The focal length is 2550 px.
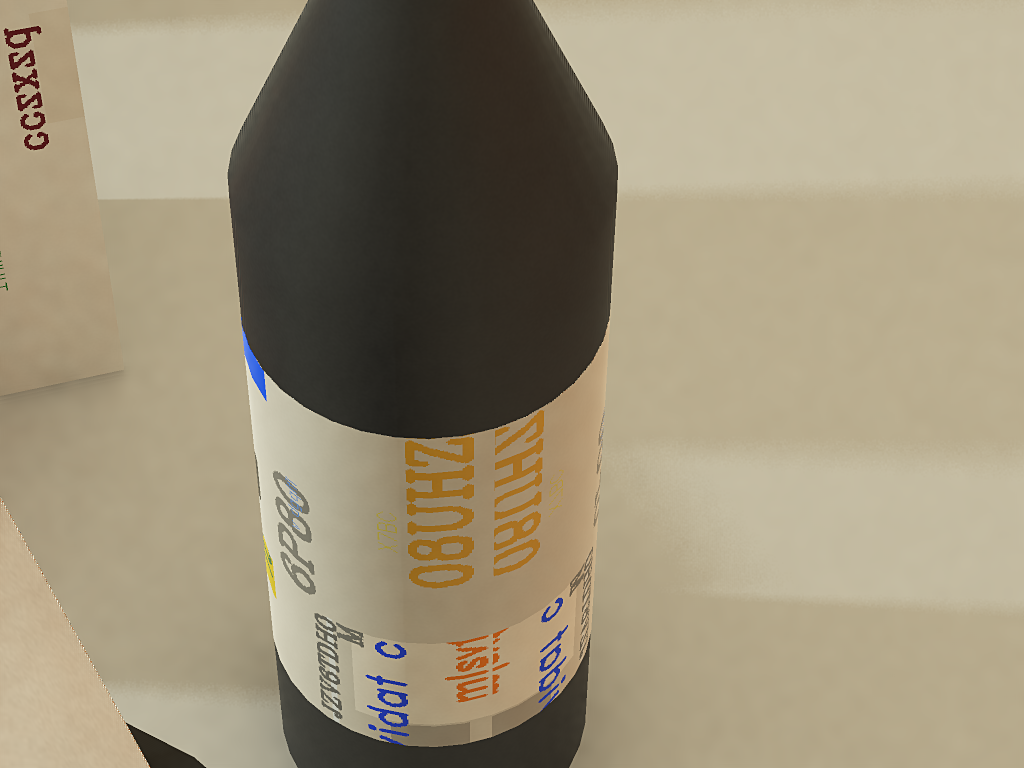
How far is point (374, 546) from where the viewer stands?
1.727 ft

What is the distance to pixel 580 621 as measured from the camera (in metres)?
0.581

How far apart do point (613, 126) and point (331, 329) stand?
1.015ft

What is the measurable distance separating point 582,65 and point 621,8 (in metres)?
0.030

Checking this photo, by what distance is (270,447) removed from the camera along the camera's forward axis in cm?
52.7

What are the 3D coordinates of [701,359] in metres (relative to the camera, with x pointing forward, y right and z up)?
(0.713, 0.053, 0.007)

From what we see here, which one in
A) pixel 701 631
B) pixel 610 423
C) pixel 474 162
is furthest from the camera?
pixel 610 423

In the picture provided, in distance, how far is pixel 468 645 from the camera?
0.553 metres

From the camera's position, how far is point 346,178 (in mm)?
462

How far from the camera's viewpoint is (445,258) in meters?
0.466

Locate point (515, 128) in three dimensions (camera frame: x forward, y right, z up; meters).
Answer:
(0.462, 0.001, 0.046)

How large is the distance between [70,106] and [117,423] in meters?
0.102

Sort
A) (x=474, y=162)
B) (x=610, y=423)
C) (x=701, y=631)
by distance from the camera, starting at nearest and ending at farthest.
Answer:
(x=474, y=162) → (x=701, y=631) → (x=610, y=423)

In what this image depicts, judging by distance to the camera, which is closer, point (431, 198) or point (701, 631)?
point (431, 198)

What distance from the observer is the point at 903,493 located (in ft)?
2.238

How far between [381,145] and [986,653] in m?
0.264

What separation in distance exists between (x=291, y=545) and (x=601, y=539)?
144 millimetres

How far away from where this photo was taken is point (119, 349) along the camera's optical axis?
0.700m

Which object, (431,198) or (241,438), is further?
(241,438)

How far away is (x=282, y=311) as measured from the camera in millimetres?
486

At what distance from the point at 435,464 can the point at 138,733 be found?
0.321 ft

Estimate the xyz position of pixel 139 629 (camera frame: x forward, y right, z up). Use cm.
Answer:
(65.0, -9.5, -6.3)
